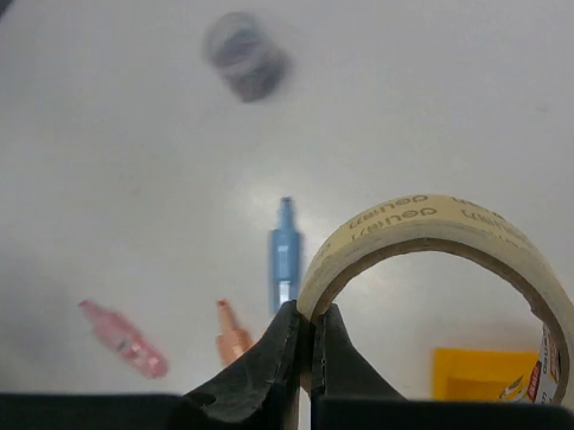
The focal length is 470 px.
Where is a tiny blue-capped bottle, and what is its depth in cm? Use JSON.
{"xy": [286, 239], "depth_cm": 42.1}
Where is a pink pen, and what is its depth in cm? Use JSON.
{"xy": [114, 331], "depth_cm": 45.3}
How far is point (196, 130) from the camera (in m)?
0.468
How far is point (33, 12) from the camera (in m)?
0.536
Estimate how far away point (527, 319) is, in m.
0.381
